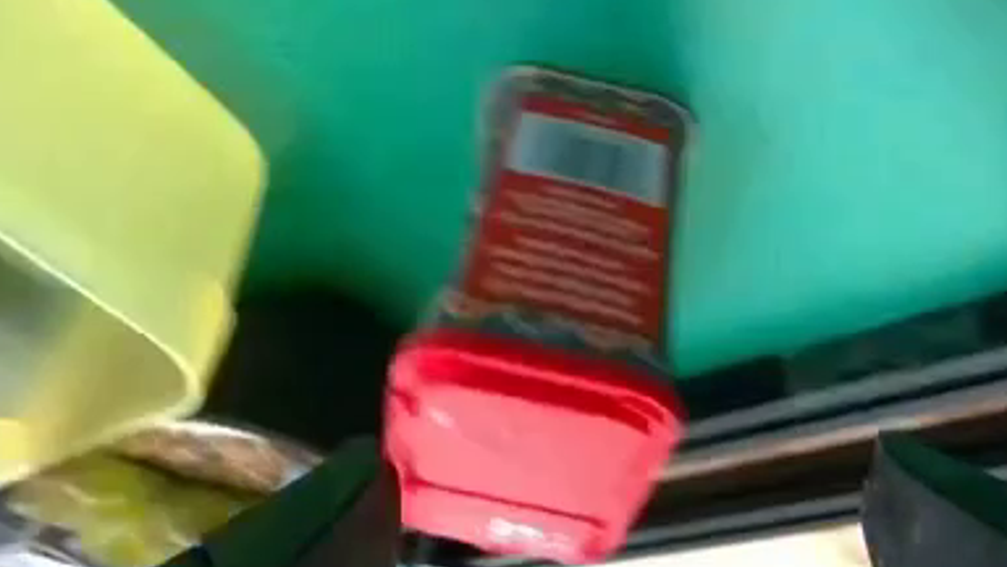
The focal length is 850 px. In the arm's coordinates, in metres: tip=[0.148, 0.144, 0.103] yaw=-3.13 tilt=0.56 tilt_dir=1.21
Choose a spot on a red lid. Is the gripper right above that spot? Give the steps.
Red lid: at (533, 429)
Where the gripper would land: (710, 49)
Offset right in the picture: about -0.017 m
Offset up in the picture: about -0.022 m
Picture right, in the arm's axes = (cos(yaw), sin(yaw)) = (cos(-3.13), sin(-3.13)) = (-1.000, -0.012)
Picture up, in the arm's axes = (-sin(yaw), cos(yaw)) = (0.012, -1.000)
Move = offset right * picture right + offset up * picture up = -0.017 * (-1.000, -0.012) + (-0.022) * (0.012, -1.000) = (0.017, 0.022) m
New position = tip + move = (0.148, 0.144) + (0.017, 0.022) = (0.165, 0.166) m
Length of the move = sqrt(0.017^2 + 0.022^2) = 0.028 m
Lined up (within 0.02 m)? 0.028 >= 0.02, so no
